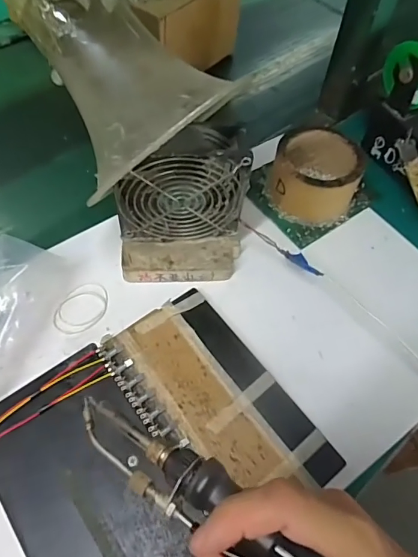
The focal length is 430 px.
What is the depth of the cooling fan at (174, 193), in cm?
39.3
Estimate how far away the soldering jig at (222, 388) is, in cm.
36.8
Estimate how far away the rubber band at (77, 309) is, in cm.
41.6
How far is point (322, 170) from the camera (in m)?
0.45
